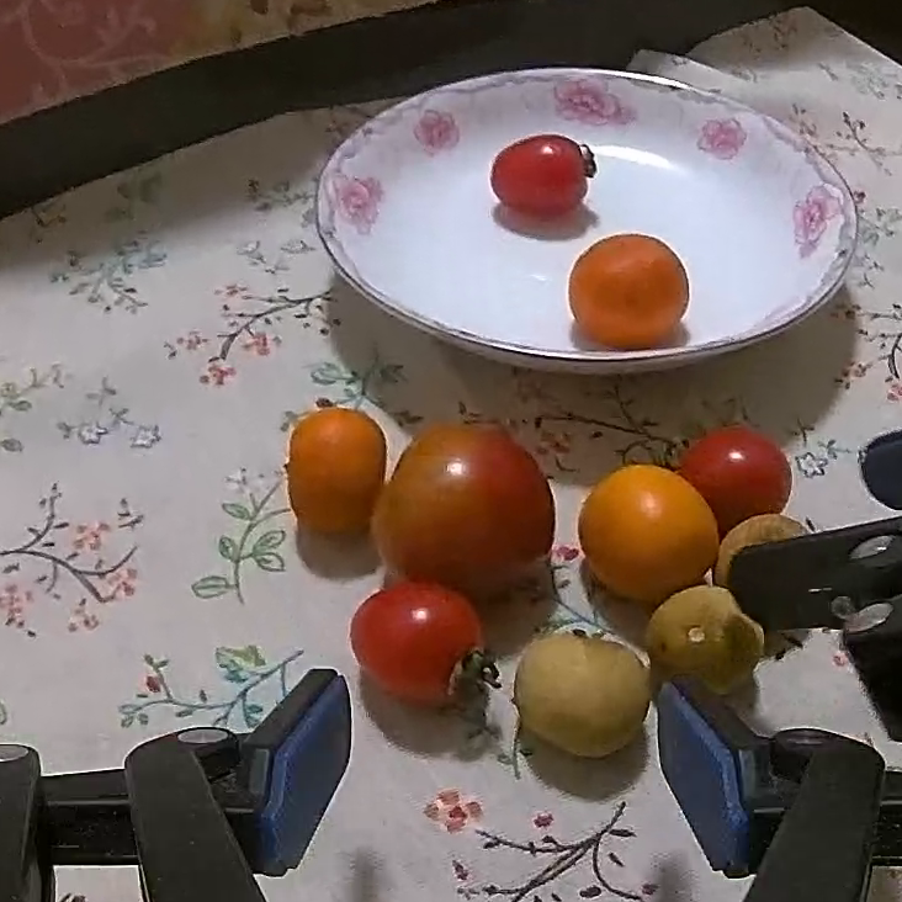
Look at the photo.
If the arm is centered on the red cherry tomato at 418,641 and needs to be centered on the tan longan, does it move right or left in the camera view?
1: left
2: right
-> 2: right
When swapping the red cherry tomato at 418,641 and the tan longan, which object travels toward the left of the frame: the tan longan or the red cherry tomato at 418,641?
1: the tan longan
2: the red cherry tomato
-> 1: the tan longan
